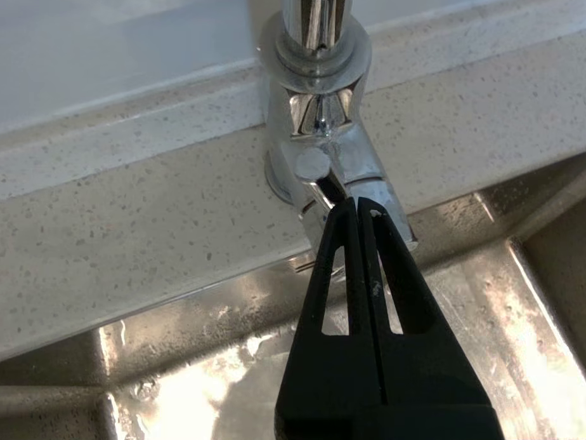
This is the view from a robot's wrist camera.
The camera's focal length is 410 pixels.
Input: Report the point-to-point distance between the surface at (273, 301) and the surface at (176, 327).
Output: 7.2 cm
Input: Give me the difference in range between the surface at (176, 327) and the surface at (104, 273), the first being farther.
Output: 5.1 cm
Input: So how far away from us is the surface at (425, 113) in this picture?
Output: 25.9 cm
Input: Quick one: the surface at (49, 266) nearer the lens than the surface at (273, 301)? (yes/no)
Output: yes
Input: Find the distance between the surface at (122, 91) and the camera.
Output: 21.6 cm
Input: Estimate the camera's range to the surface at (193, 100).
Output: 23.1 cm
